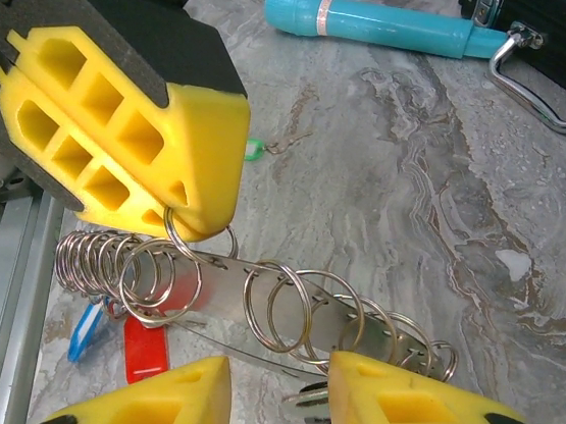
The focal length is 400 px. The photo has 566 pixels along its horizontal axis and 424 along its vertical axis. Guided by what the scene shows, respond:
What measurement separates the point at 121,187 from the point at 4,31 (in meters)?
0.045

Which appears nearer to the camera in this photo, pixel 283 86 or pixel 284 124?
pixel 284 124

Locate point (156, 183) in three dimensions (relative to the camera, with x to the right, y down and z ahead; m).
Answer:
(-0.032, -0.007, 0.100)

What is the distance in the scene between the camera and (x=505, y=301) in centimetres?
22.5

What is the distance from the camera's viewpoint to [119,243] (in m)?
0.155

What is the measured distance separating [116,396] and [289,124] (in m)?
0.293

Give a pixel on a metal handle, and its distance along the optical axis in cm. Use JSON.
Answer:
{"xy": [545, 95], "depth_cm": 33.1}

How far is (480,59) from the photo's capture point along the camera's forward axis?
370mm

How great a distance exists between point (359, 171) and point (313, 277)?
0.095 metres

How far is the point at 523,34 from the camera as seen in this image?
33.5cm

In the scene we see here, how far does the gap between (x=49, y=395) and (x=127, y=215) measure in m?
0.174

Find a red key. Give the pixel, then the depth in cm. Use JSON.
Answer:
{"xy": [144, 347], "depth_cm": 22.5}

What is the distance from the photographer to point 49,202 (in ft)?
1.030

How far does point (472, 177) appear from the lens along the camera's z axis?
28.4 centimetres

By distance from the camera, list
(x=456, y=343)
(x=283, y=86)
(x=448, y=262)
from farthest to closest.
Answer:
(x=283, y=86) → (x=448, y=262) → (x=456, y=343)

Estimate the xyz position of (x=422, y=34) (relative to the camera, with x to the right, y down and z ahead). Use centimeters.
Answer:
(12.6, -16.1, 36.5)

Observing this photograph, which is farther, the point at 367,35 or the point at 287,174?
the point at 367,35

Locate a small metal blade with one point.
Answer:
[307, 395]

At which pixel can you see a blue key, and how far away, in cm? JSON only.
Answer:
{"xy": [85, 331], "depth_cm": 22.6}

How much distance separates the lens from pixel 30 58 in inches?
3.64

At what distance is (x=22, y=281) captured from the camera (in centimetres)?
26.9

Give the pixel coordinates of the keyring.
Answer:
(307, 302)
